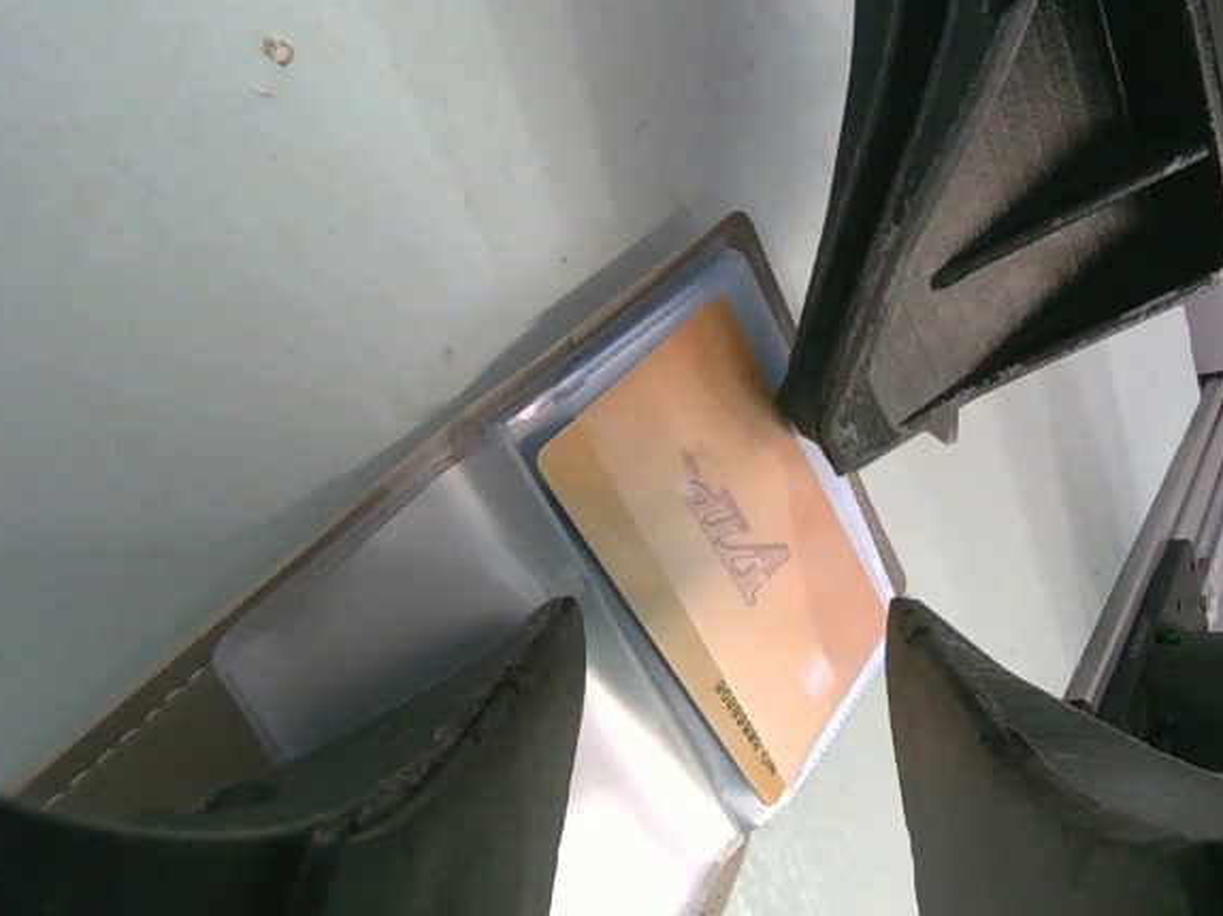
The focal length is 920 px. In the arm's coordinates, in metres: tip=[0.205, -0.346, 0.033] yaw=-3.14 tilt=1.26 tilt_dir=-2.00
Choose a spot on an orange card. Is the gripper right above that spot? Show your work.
Orange card: at (727, 540)
Spot straight below the gripper: (653, 622)
Gap right in the picture ~ 0.018 m
Gap up in the picture ~ 0.016 m
Picture right, in the arm's axes = (cos(yaw), sin(yaw)) = (cos(-3.14), sin(-3.14)) = (-1.000, -0.002)
Picture up, in the arm's axes = (-sin(yaw), cos(yaw)) = (0.002, -1.000)
Move = gap right * picture right + gap up * picture up = 0.018 * (-1.000, -0.002) + 0.016 * (0.002, -1.000) = (-0.018, -0.016) m
New position = tip + move = (0.205, -0.346) + (-0.018, -0.016) = (0.187, -0.362) m
Distance to move = sqrt((-0.018)**2 + (-0.016)**2) = 0.024 m
Lined up (within 0.02 m)? 0.024 >= 0.02, so no
